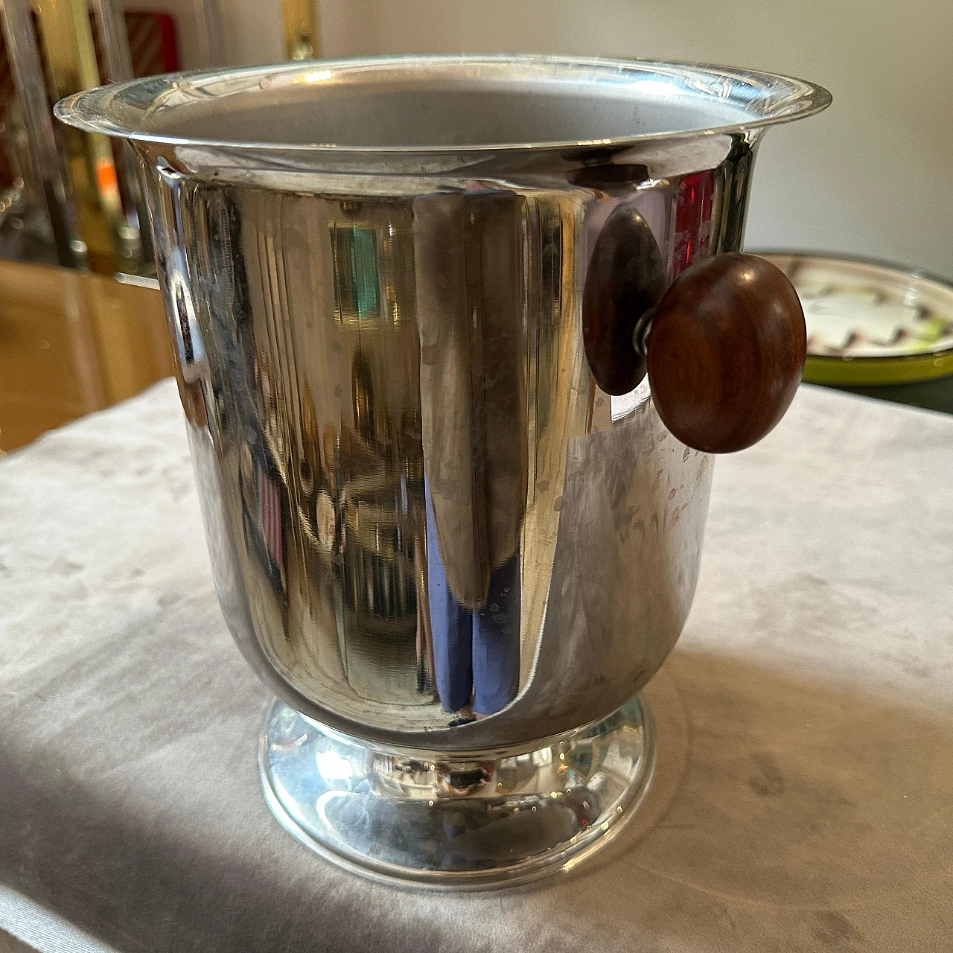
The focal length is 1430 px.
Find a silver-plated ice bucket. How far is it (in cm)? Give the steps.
Pixel: (459, 417)
Opposite edges: (459, 56), (459, 885)
Size in the image = 885 − 56 = 829 px
Real size ≈ 22.4 cm
Distance from the camera = focal length × real size ÷ size in the image = 1430 × 22.4 ÷ 829 = 38.6 cm
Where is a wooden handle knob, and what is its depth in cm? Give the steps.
Pixel: (725, 351)
Opposite edges: (706, 451), (746, 255)
Size in the image = √((746 − 706)² + (451 − 255)²) = 200 px
Real size ≈ 4.8 cm
Distance from the camera = focal length × real size ÷ size in the image = 1430 × 4.8 ÷ 200 = 34.3 cm
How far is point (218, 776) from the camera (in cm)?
47.1
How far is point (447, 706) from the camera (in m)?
0.41
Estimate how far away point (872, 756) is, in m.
0.48
